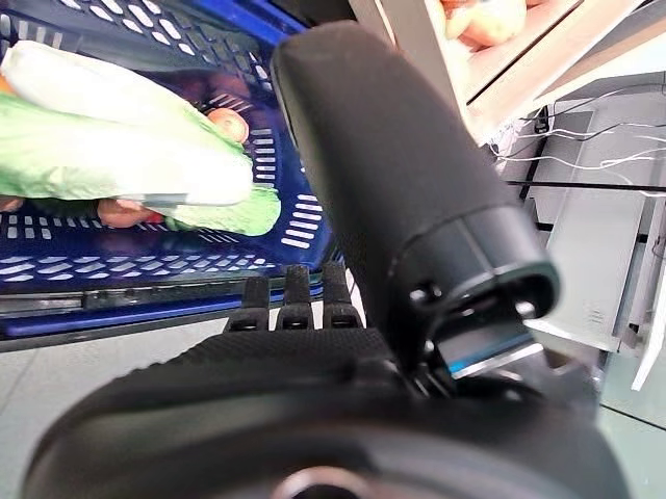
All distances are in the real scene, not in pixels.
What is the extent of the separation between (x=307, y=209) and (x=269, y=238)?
0.257 ft

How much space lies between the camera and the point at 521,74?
35.7cm

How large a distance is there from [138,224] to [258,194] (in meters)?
0.180

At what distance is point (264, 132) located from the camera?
518mm

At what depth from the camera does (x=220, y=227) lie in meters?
0.452

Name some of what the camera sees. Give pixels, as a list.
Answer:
- cabbage (116, 156)
- basket (156, 272)

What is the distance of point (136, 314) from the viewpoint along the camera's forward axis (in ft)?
0.942

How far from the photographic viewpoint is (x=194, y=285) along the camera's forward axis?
0.341 meters

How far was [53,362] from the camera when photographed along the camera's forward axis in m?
0.513

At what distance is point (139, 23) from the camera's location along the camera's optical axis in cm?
31.9

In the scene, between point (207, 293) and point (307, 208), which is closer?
point (207, 293)

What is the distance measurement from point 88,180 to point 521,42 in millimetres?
505

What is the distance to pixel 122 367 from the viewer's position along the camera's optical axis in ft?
1.907

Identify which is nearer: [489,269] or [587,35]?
[489,269]

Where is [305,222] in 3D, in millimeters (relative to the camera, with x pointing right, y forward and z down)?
(-36, 476, -28)

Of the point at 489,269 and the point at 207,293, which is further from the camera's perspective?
the point at 207,293

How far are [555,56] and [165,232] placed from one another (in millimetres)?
532

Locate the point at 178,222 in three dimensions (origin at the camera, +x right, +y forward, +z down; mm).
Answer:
(-227, 479, -28)
